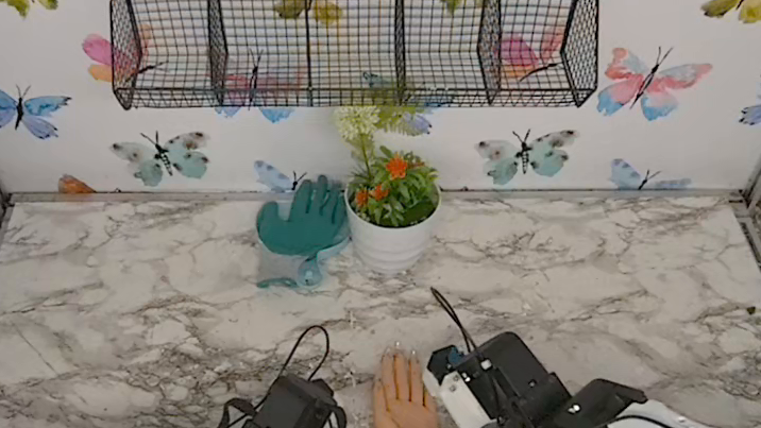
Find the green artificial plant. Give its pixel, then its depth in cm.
(394, 189), 100.1 cm
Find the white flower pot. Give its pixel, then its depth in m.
(385, 250), 1.098 m
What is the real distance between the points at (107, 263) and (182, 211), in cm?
13.9
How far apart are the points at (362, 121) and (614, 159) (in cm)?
43.7
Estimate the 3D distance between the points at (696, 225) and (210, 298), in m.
0.727
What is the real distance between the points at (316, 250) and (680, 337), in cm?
50.6
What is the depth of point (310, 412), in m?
0.745
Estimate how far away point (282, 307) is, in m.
1.102
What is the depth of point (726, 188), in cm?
126.2
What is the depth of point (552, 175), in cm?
125.6
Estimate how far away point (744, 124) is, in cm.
117.6
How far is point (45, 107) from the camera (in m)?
1.153
